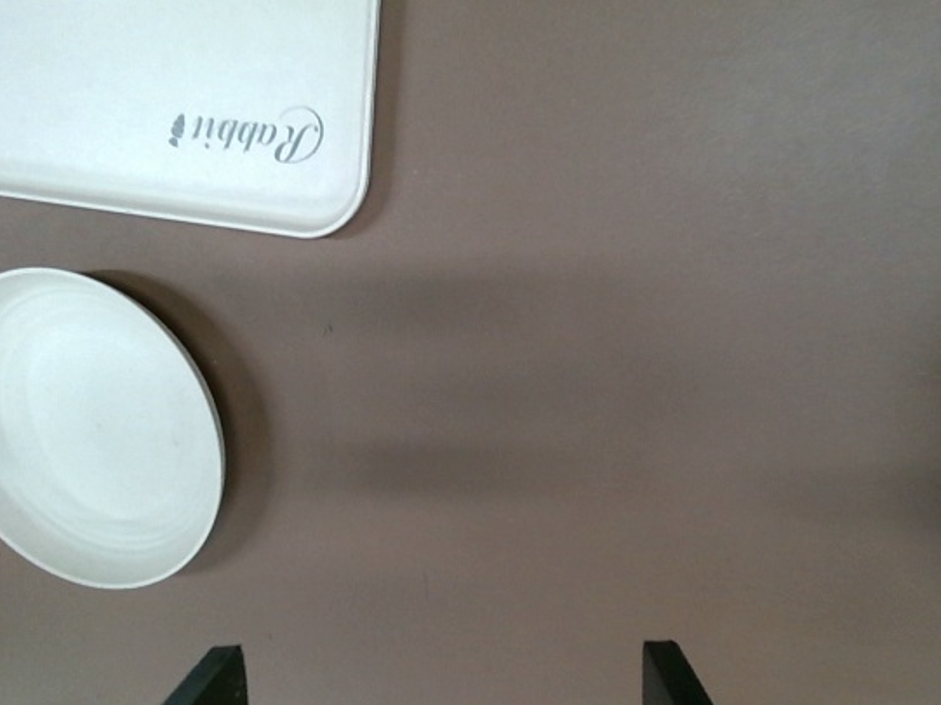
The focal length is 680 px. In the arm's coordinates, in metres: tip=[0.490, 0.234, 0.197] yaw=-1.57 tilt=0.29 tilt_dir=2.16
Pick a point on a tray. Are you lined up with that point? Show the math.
Tray: at (155, 93)
Where the gripper would land: (555, 427)
Error right in the picture ≈ -0.198 m
Error up in the picture ≈ 0.164 m
Picture right, in the arm's axes = (cos(yaw), sin(yaw)) = (cos(-1.57), sin(-1.57)) = (0.001, -1.000)
Picture up, in the arm's axes = (-sin(yaw), cos(yaw)) = (1.000, 0.001)
Move = error right × picture right + error up × picture up = -0.198 × (0.001, -1.000) + 0.164 × (1.000, 0.001) = (0.164, 0.198) m
New position = tip + move = (0.490, 0.234) + (0.164, 0.198) = (0.654, 0.432) m
Distance to move = √(0.164² + 0.198²) = 0.257 m
Lined up (within 0.02 m)? 0.257 ≥ 0.02, so no
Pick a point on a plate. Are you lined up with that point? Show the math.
Plate: at (75, 425)
Where the gripper would land: (555, 427)
Error right in the picture ≈ -0.291 m
Error up in the picture ≈ -0.015 m
Picture right, in the arm's axes = (cos(yaw), sin(yaw)) = (cos(-1.57), sin(-1.57)) = (0.001, -1.000)
Picture up, in the arm's axes = (-sin(yaw), cos(yaw)) = (1.000, 0.001)
Move = error right × picture right + error up × picture up = -0.291 × (0.001, -1.000) + (-0.015) × (1.000, 0.001) = (-0.015, 0.291) m
New position = tip + move = (0.490, 0.234) + (-0.015, 0.291) = (0.475, 0.525) m
Distance to move = √((-0.015)² + 0.291²) = 0.291 m
Lined up (within 0.02 m)? 0.291 ≥ 0.02, so no
